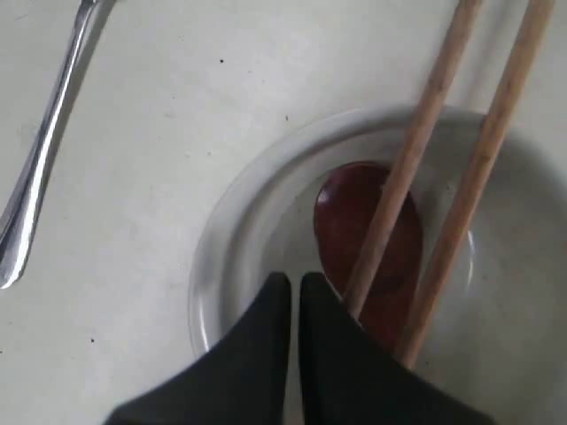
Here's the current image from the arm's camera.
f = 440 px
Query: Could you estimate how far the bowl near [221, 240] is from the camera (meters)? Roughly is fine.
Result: 0.15 m
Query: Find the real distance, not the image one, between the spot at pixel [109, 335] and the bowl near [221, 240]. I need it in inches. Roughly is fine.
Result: 4 in
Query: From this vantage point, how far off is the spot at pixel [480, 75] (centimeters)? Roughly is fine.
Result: 17 cm
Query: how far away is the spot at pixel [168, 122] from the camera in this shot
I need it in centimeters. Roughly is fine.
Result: 19 cm
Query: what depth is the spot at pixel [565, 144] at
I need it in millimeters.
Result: 175 mm
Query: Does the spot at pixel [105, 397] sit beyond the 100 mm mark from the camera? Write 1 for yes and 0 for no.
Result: 1
